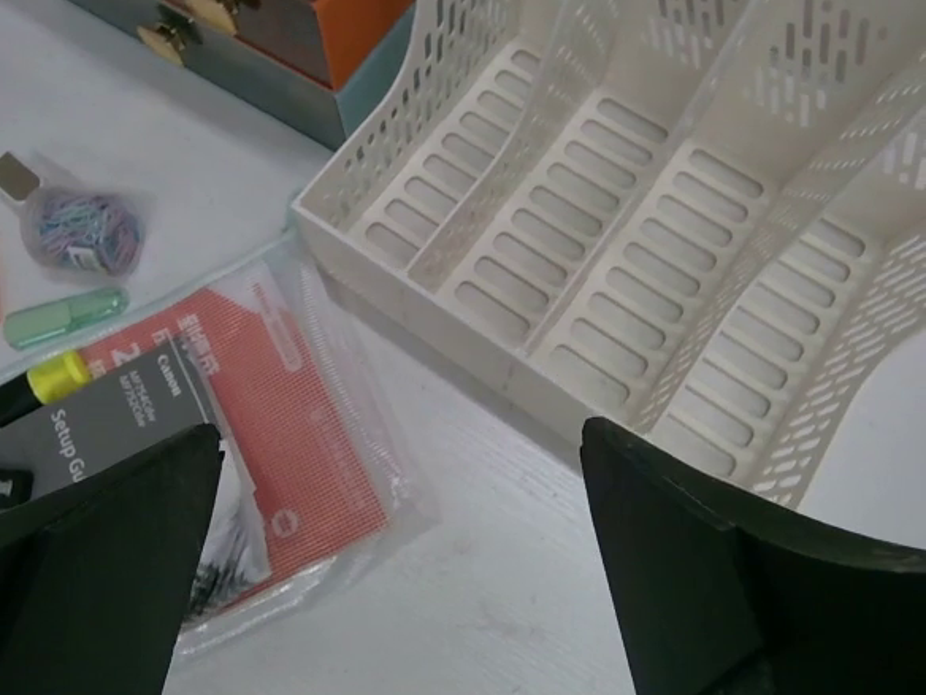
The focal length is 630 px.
Prompt: fingertips to the left of the green highlighter seen at (40, 324)? Return a boolean.
Response: False

Prompt: Is the green highlighter seen at (40, 324) to the left or right of the white slotted file rack seen at (663, 241) in the image?
Response: left

